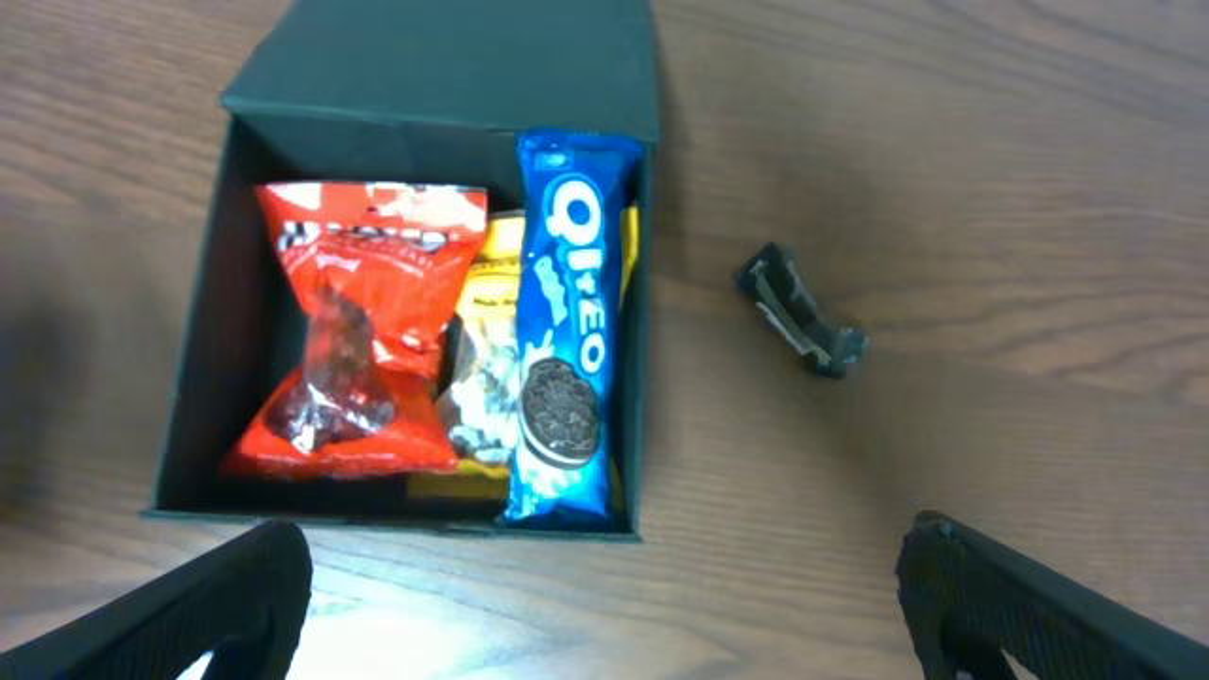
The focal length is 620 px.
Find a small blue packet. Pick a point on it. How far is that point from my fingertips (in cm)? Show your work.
Where the fingertips would meet: pixel (597, 561), depth ≈ 9.5 cm
Small blue packet: pixel (577, 163), depth ≈ 27.1 cm
Forward = object depth − fingertip depth = 27.1 − 9.5 = 17.6 cm
Right of the fingertips ≈ -0.9 cm
Down from the fingertips ≈ -11.1 cm
Straight-line distance = √(forward² + right² + down²) = √(17.6² + (-0.9)² + (-11.1)²) = 20.8 cm
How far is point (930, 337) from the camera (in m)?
0.36
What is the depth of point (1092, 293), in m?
0.38
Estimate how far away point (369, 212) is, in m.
0.30
